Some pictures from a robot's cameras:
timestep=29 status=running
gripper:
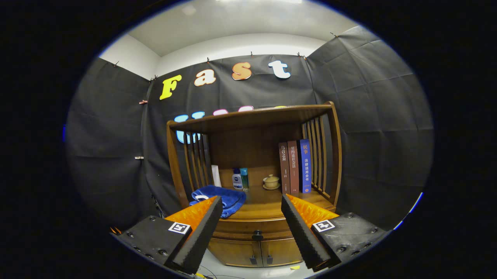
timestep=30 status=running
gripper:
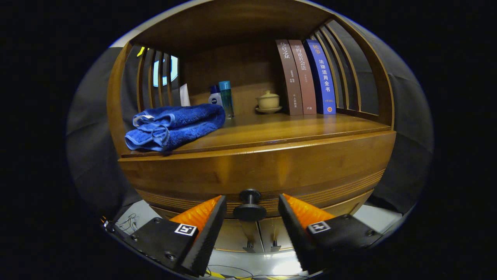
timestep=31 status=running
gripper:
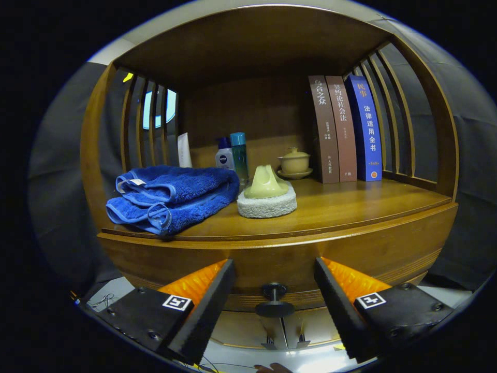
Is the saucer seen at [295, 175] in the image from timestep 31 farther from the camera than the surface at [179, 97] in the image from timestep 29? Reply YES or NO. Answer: NO
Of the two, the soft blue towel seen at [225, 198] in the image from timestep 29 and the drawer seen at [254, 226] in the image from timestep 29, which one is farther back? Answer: the soft blue towel
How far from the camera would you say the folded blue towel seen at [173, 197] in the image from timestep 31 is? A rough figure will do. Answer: 18 centimeters
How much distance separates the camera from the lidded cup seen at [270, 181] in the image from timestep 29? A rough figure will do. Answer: 58 centimeters
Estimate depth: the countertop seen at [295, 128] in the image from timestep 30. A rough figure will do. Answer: 17 centimeters
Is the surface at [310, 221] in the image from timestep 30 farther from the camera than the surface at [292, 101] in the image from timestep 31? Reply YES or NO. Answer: NO
